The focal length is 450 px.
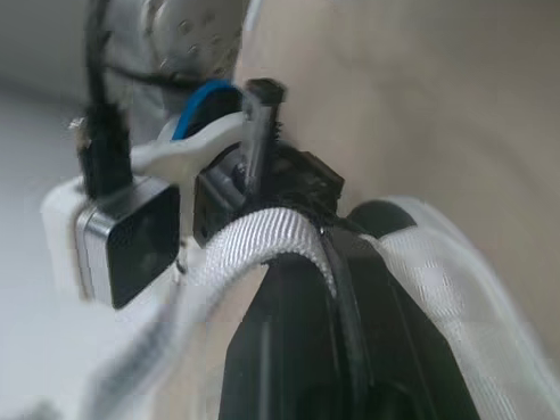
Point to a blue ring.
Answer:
[206, 106]

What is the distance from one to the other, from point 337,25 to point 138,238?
21.5 cm

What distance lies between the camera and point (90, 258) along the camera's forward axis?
0.161m

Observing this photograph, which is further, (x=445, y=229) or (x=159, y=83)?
(x=159, y=83)

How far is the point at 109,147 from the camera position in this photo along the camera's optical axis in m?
0.160

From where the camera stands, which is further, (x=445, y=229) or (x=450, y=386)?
(x=445, y=229)

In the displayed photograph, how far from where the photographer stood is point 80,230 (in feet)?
0.514

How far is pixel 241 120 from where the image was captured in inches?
8.14

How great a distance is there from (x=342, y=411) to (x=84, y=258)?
0.425 feet

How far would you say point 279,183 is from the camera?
0.603 feet

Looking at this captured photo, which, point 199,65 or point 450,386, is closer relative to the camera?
point 450,386

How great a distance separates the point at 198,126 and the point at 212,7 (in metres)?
0.061

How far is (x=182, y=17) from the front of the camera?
219 millimetres

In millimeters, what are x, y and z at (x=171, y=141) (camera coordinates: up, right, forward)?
(32, -50, 210)

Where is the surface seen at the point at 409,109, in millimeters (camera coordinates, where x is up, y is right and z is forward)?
(46, 60, 209)

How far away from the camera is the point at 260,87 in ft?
0.547

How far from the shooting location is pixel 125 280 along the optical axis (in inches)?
6.71

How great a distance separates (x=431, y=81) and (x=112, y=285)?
15.6 cm
